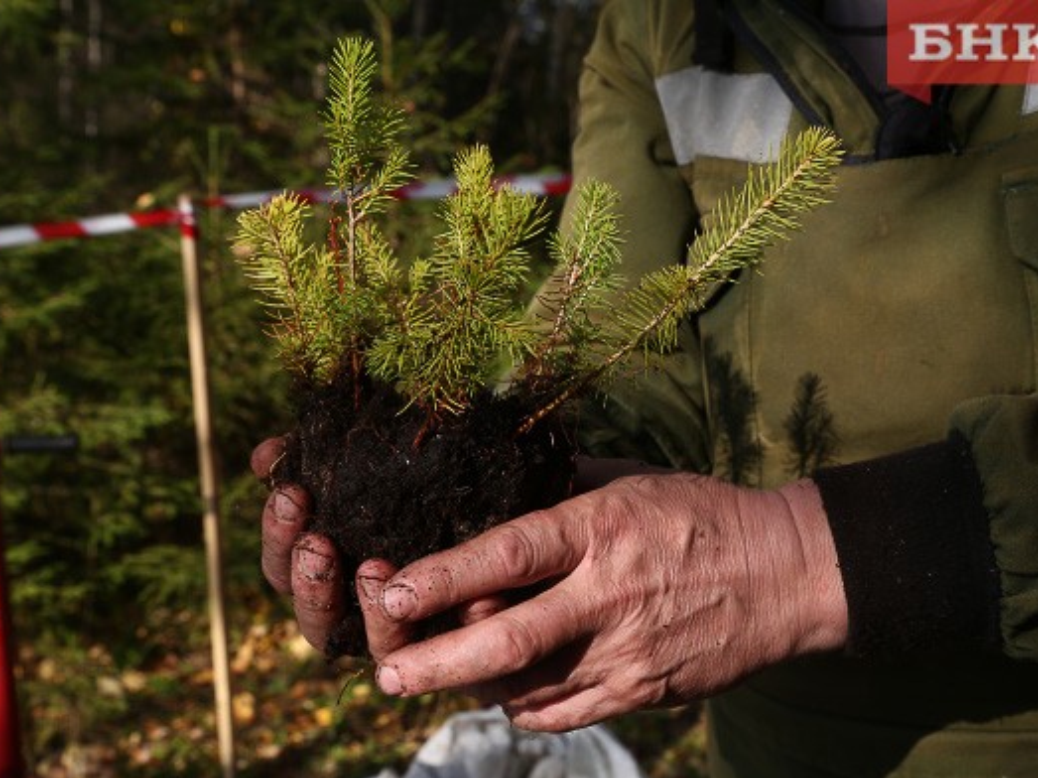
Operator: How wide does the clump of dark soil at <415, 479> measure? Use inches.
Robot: Around 4.6in
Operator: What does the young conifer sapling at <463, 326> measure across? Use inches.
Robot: Around 9.8in
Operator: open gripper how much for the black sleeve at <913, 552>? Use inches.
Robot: Around 3.0in
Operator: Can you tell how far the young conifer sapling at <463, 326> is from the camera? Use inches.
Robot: Around 24.4in
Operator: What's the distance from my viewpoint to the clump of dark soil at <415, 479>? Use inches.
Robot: Around 25.2in
